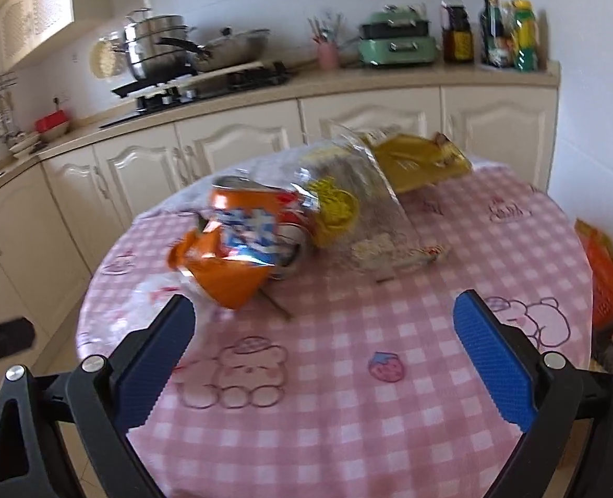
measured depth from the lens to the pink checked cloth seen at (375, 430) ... 6 inches
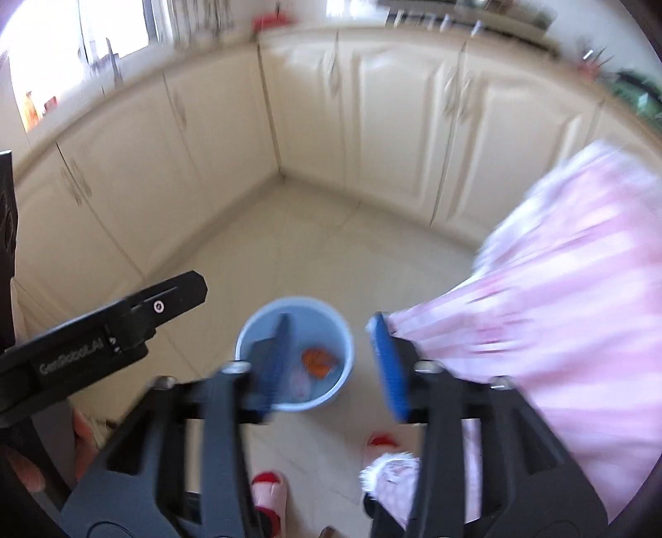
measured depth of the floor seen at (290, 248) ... 40 inches
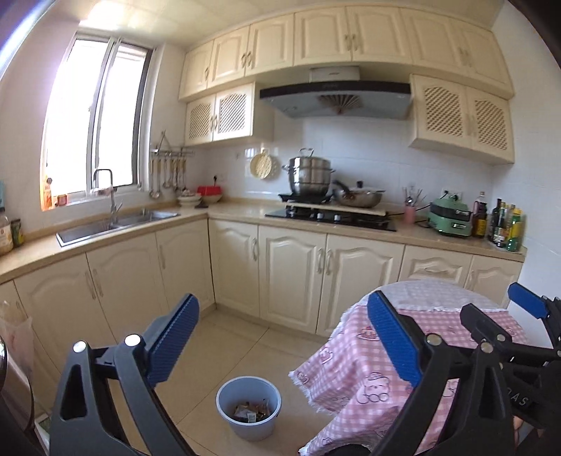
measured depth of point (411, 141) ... 45 inches
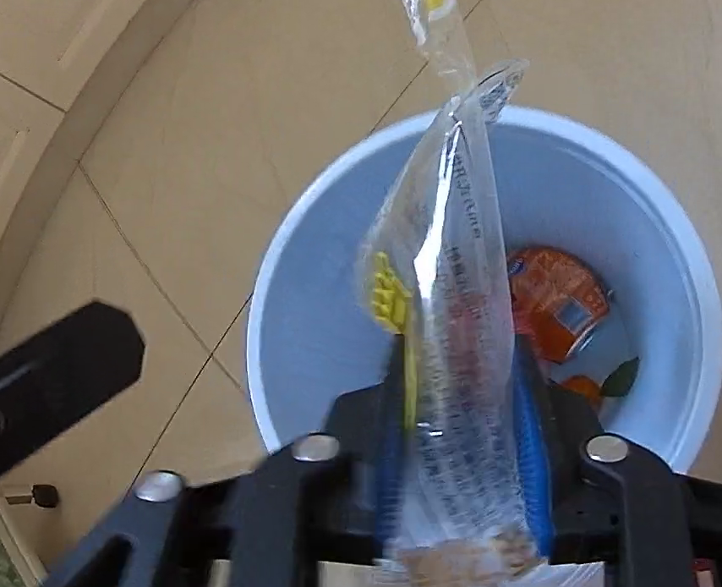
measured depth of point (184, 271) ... 26 inches
